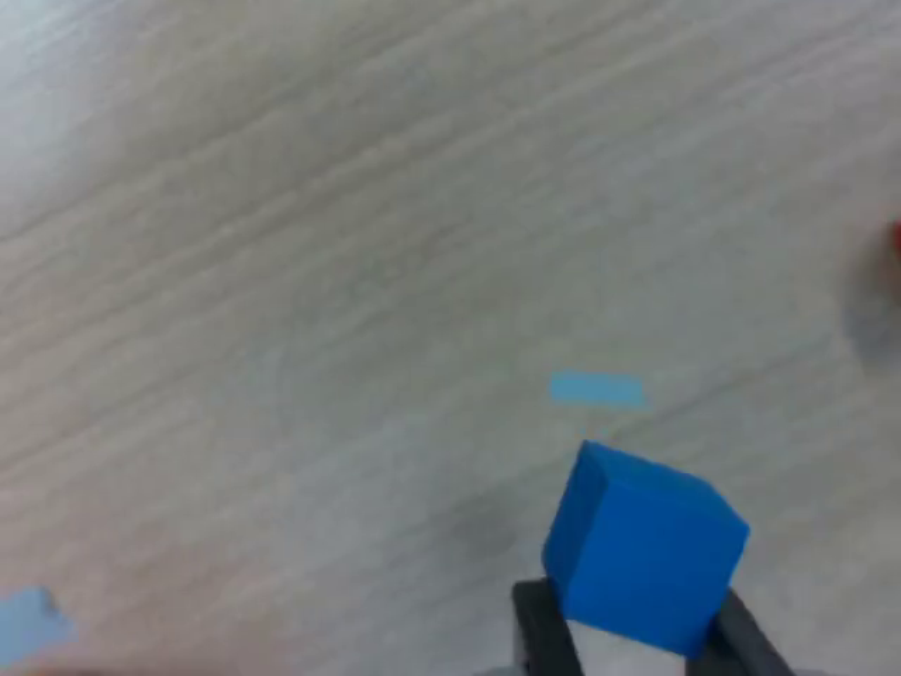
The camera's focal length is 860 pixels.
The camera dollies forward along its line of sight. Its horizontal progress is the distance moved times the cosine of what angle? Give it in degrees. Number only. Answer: 75
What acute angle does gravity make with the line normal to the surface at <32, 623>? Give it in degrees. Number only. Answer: 0
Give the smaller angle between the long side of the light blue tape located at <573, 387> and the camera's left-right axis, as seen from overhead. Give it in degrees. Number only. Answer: 5
